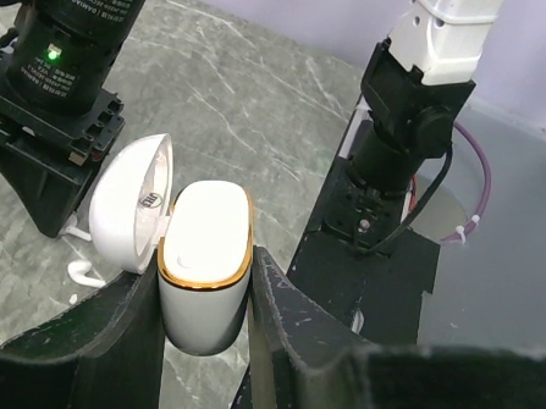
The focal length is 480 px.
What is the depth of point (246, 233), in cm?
12.2
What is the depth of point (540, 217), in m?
0.535
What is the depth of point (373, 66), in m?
0.423
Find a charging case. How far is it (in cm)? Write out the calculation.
Location: (200, 237)
Edges: (118, 154), (244, 310)
Apparent size = √((244 − 118)² + (310 − 154)²) = 201 px
True size ≈ 5.0 cm
Depth = focal length × true size / apparent size = 480 × 5.0 / 201 = 11.9 cm
